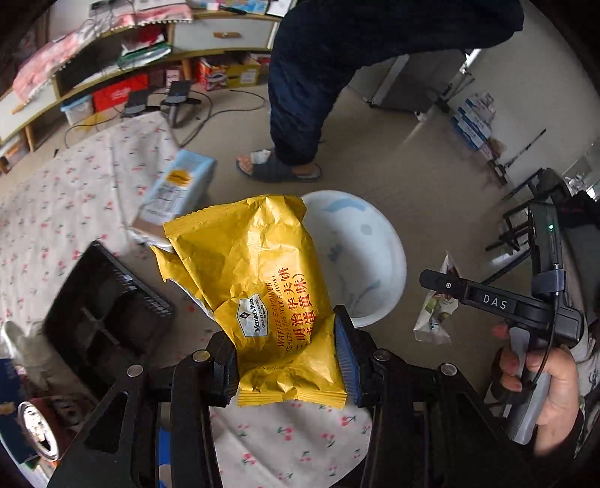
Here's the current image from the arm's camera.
Prompt: Estimate the distance between the camera and the crumpled yellow foil snack wrapper located at (262, 285).
A: 0.9 inches
B: 2.5 inches
C: 4.0 inches
D: 1.5 inches
Response: C

Prompt: From the camera, how far is pixel (362, 119)?
A: 42.8 inches
B: 21.6 inches
Response: A

Prompt: Would you say pixel (373, 247) or pixel (393, 96) is farther from the camera?
A: pixel (393, 96)
B: pixel (373, 247)
Response: A

